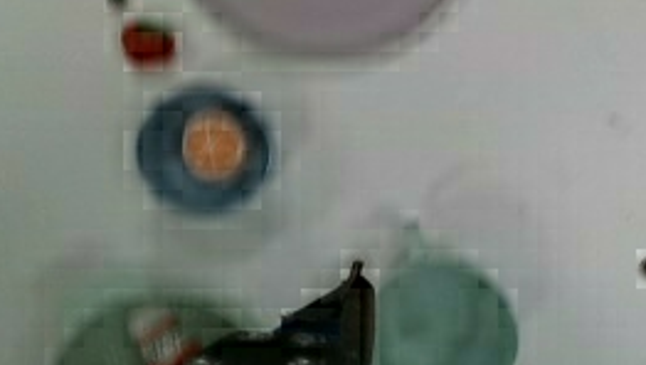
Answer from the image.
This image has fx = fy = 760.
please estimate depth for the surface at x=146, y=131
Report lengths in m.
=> 0.646 m
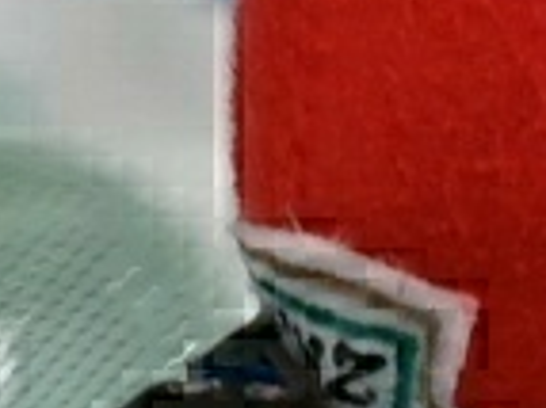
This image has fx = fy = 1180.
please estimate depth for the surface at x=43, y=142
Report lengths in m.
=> 0.416 m
